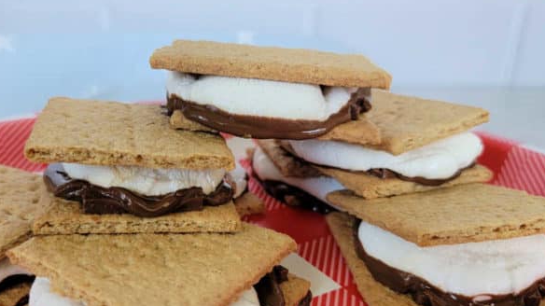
Input: For this image, determine the depth of the surface at <300, 71>.
Output: ~9.0 inches.
Input: Estimate the real-world distance between the surface at <293, 165> and the top graham cracker at <154, 277>.
Output: ~3.7 inches.
Input: Which is more close to camera, the top graham cracker at <154, 277> or the surface at <293, 165>?
Output: The top graham cracker at <154, 277>.
Input: For this image, determine the depth of the surface at <426, 229>.
Output: ~8.3 inches.
